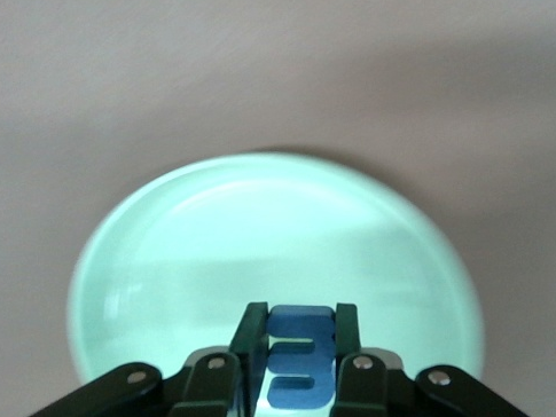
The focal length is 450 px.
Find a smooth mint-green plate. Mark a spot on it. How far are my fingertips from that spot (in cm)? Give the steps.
Where the fingertips would meet: pixel (300, 345), depth: about 16.4 cm
Smooth mint-green plate: pixel (226, 233), depth: about 22.8 cm
Forward = object depth - fingertip depth = 22.8 - 16.4 = 6.4 cm
Right of the fingertips: about -4.2 cm
Down from the fingertips: about -3.4 cm
Distance = sqrt(forward^2 + right^2 + down^2) = sqrt(6.4^2 + (-4.2)^2 + (-3.4)^2) = 8.4 cm
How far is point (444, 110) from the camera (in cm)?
20.8
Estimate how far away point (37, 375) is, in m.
0.266
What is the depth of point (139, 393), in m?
0.104
